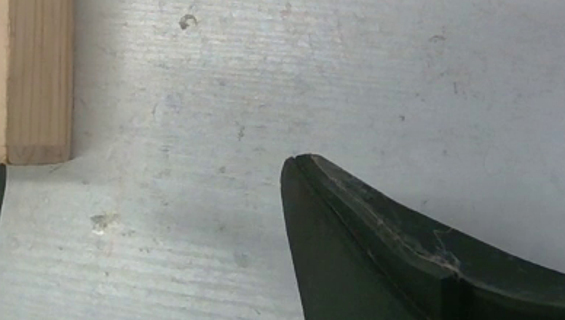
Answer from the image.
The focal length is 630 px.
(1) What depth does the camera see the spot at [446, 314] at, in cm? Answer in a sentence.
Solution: The z-distance from the camera to the spot at [446, 314] is 7.8 centimeters.
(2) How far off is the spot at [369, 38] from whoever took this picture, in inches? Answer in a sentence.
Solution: The camera is separated from the spot at [369, 38] by 8.8 inches.
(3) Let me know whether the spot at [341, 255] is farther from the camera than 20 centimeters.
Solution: No
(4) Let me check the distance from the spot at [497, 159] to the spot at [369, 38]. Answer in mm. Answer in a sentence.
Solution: The distance of the spot at [497, 159] from the spot at [369, 38] is about 56 millimeters.
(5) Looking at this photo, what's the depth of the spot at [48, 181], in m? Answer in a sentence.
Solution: The z-distance from the camera to the spot at [48, 181] is 0.238 meters.
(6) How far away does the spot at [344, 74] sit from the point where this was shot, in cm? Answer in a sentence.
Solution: The estimated depth of the spot at [344, 74] from the camera is 22.4 centimeters.
